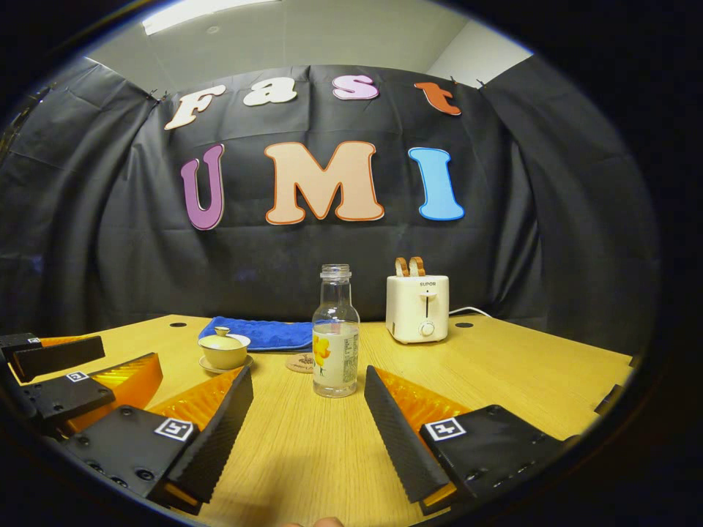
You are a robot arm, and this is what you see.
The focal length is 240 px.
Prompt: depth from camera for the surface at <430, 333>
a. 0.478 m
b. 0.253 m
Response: a

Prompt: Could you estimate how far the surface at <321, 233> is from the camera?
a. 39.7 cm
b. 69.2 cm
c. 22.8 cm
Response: b

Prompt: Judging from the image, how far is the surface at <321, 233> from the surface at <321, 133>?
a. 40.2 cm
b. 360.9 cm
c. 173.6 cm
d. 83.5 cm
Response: a

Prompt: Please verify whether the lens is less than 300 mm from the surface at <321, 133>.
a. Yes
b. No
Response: b

